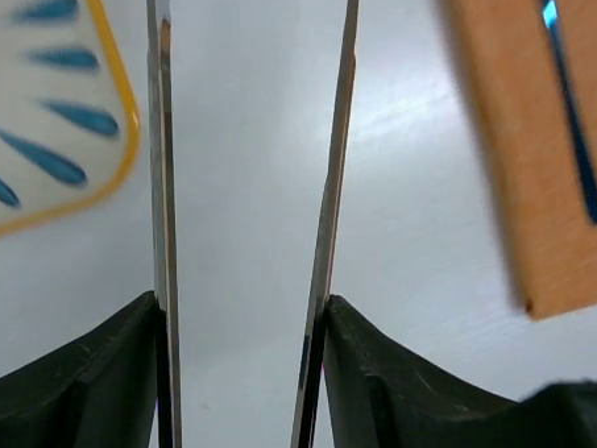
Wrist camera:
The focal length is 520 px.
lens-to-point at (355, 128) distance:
290 mm
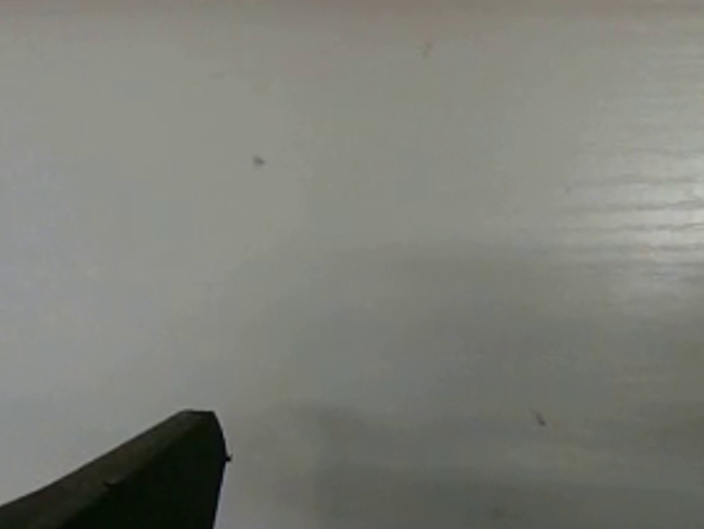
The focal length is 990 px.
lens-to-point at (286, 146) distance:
206 mm
